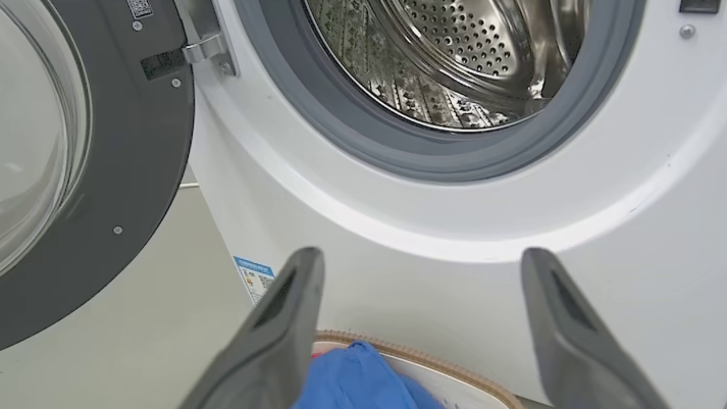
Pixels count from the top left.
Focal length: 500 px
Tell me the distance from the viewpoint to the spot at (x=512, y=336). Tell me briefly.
The estimated depth of the spot at (x=512, y=336) from the camera is 0.528m.
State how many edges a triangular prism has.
A triangular prism has nine edges.
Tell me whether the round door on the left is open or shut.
The round door is open, swung out to the left.
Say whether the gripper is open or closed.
The gripper is open, with its two fingers spread well apart.
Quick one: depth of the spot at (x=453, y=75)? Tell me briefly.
From where the picture was taken, the spot at (x=453, y=75) is about 0.809m away.
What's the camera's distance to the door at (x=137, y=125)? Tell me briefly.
The range from the camera to the door at (x=137, y=125) is 0.486m.
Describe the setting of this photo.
It looks like a laundry area, right in front of a white front-loading washing machine.
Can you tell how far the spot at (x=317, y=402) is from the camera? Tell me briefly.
From the lens, the spot at (x=317, y=402) is about 0.506m away.
